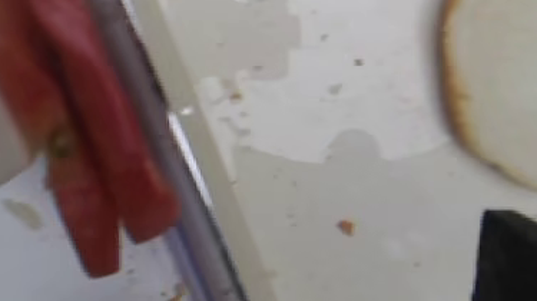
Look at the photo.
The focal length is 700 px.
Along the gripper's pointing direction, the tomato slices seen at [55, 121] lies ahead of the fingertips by 5.6cm.
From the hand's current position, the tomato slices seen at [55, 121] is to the left.
